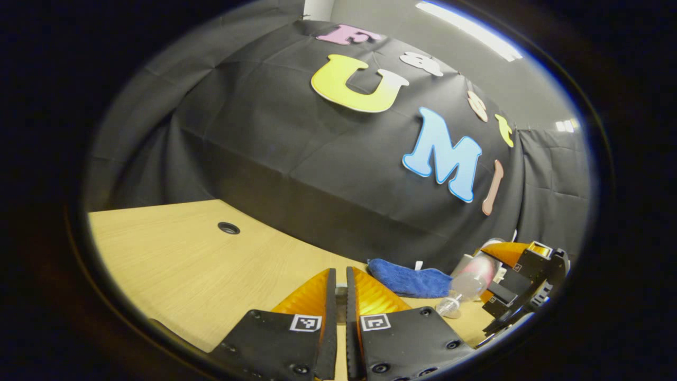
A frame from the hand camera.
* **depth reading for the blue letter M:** 53.4 cm
